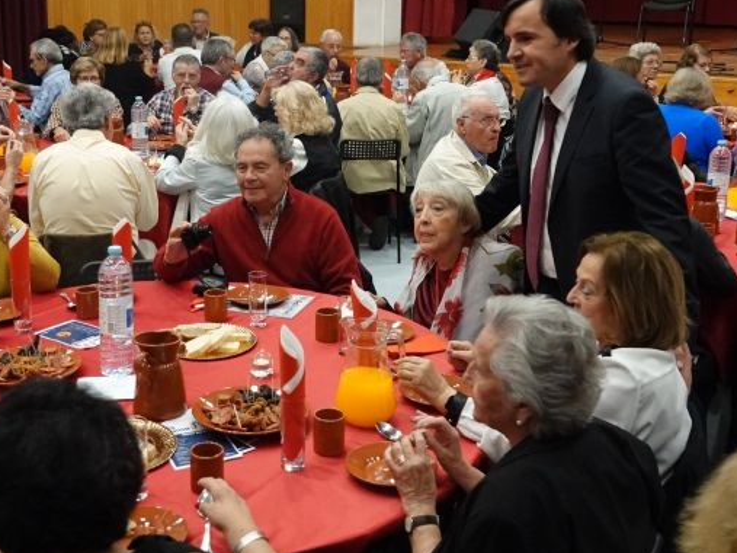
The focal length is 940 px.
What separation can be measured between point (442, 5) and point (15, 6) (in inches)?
228

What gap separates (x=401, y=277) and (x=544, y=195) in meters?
3.33

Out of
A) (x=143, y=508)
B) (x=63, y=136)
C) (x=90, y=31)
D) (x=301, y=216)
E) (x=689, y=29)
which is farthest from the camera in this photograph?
(x=689, y=29)

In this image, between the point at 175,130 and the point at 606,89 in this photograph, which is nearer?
the point at 606,89

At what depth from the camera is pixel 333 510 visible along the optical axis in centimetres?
213

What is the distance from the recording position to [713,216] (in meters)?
4.47

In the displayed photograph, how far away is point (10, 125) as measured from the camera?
6653 millimetres

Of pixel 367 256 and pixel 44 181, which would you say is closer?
pixel 44 181

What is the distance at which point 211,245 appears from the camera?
3687 mm

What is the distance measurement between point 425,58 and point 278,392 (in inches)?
250

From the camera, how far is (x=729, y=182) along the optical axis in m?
5.31

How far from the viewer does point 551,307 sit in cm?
205

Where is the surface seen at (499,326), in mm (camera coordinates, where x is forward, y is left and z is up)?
(2075, -282, -107)

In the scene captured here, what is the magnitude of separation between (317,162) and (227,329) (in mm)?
2838

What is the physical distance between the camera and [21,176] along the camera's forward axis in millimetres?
5331

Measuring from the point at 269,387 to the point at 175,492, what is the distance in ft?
1.59

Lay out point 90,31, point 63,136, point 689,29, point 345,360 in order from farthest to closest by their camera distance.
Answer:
point 689,29 > point 90,31 > point 63,136 > point 345,360

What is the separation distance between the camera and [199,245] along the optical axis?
3589 mm

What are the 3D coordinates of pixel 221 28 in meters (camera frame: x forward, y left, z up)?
(14.51, 2.33, 3.93)

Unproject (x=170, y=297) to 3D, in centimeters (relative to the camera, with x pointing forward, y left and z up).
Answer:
(345, 74, -8)

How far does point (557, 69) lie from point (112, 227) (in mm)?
2097

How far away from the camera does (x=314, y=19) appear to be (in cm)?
1375
